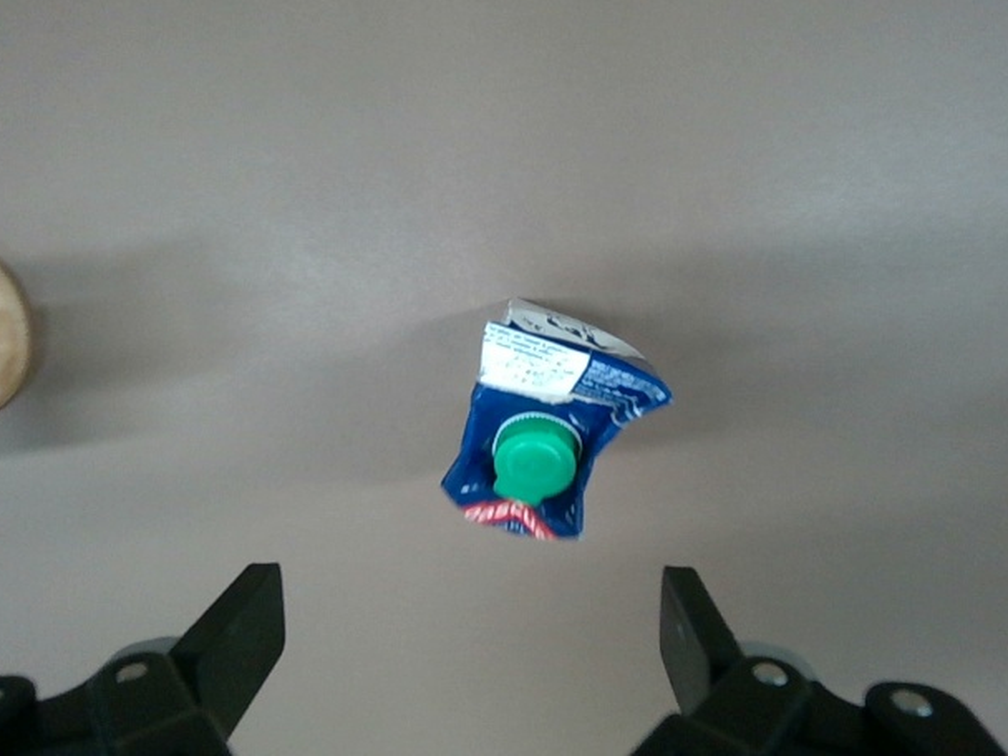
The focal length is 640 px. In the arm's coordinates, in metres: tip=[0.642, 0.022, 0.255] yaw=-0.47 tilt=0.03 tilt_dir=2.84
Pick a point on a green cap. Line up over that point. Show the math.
Green cap: at (531, 458)
Where the gripper would land: (492, 502)
Error right in the image ≈ 0.016 m
Error up in the image ≈ 0.020 m
Image right, in the arm's axes = (cos(yaw), sin(yaw)) = (cos(-0.47), sin(-0.47)) = (0.892, -0.453)
Image up, in the arm's axes = (-sin(yaw), cos(yaw)) = (0.453, 0.892)
Move = error right * image right + error up * image up = 0.016 * (0.892, -0.453) + 0.020 * (0.453, 0.892) = (0.023, 0.011) m
New position = tip + move = (0.642, 0.022) + (0.023, 0.011) = (0.665, 0.033) m
Distance to move = sqrt(0.023^2 + 0.011^2) = 0.025 m
Already lined up (within 0.02 m)? 0.025 >= 0.02, so no
